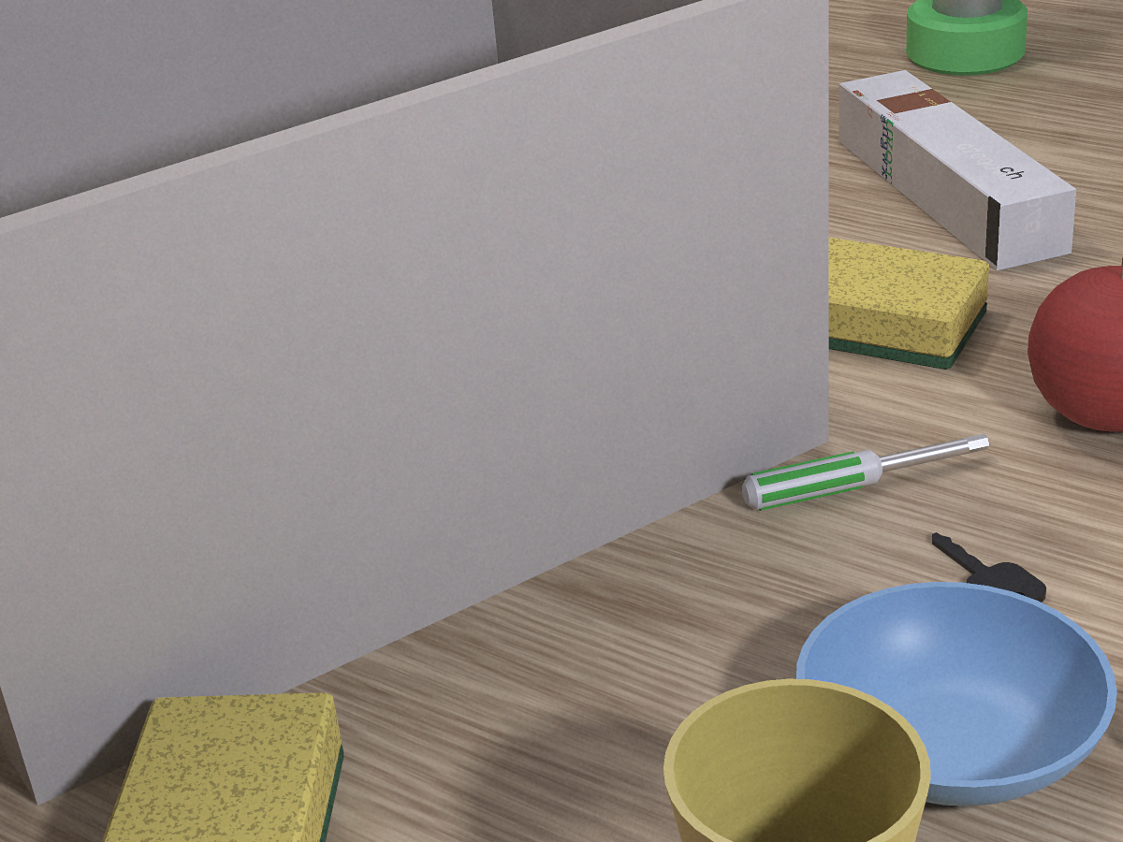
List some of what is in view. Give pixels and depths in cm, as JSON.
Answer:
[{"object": "sponge", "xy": [903, 302], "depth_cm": 87.5}, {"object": "box", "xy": [957, 170], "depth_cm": 97.3}]

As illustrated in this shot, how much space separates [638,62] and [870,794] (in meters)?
0.28

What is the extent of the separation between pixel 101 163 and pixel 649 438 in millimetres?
293

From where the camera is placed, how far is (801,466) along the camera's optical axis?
2.578ft

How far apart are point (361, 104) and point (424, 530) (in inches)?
11.16

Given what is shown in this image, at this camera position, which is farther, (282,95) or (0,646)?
(282,95)

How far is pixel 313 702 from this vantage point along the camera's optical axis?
2.147 feet

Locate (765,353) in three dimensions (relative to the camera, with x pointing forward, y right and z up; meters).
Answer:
(0.782, 0.088, 0.029)

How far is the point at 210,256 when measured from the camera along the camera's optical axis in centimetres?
61.1

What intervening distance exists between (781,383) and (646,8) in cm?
17.9

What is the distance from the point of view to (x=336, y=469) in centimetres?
67.8

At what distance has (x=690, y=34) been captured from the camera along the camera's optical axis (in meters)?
0.69

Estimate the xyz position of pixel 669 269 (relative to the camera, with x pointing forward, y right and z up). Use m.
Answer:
(0.731, 0.044, 0.061)

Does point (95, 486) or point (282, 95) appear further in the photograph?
point (282, 95)

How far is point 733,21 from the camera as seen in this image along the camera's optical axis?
0.70 meters

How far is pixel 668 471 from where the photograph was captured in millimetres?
779

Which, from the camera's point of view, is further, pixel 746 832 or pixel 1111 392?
pixel 1111 392

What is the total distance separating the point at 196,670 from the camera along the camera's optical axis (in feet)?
2.23
